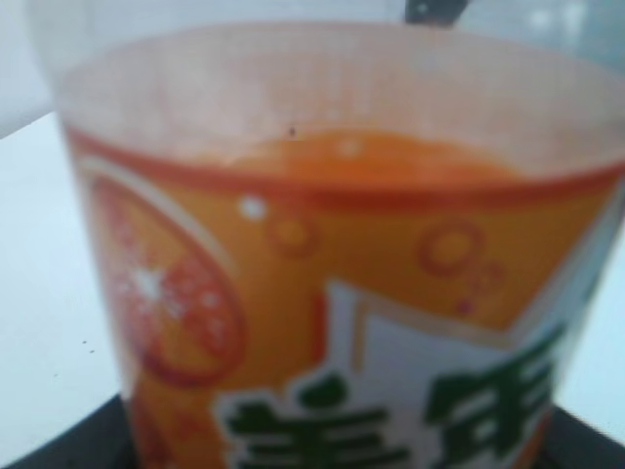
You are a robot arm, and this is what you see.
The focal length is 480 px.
range to point (14, 149) - 42.7 cm
estimated depth of point (41, 256) - 28.6 cm
point (55, 318) camera distance - 24.1 cm
